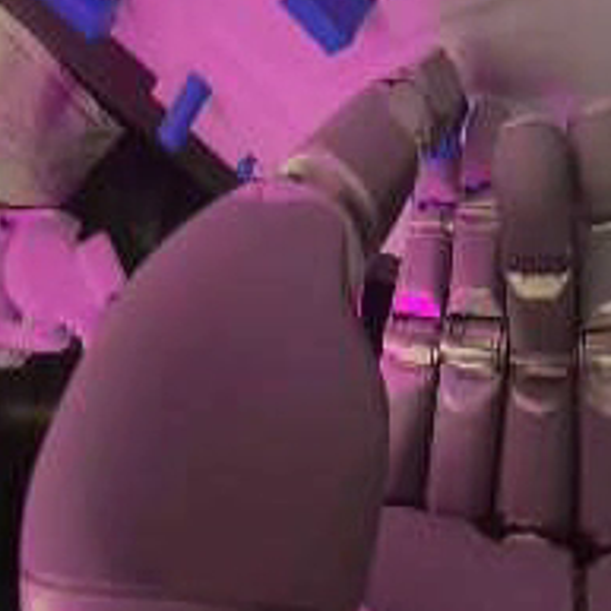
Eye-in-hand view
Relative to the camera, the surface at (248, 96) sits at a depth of 23 centimeters.
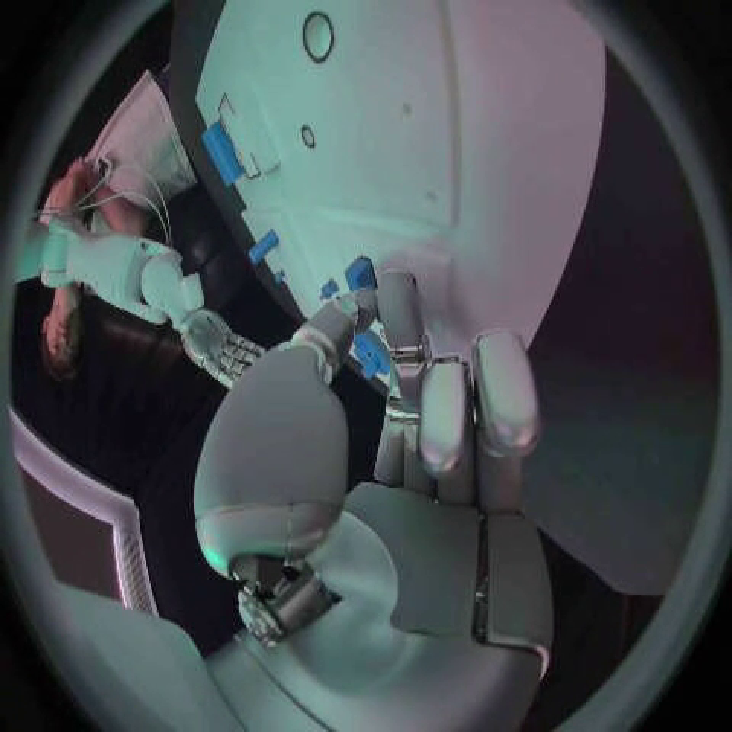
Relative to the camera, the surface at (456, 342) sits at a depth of 13 centimeters.
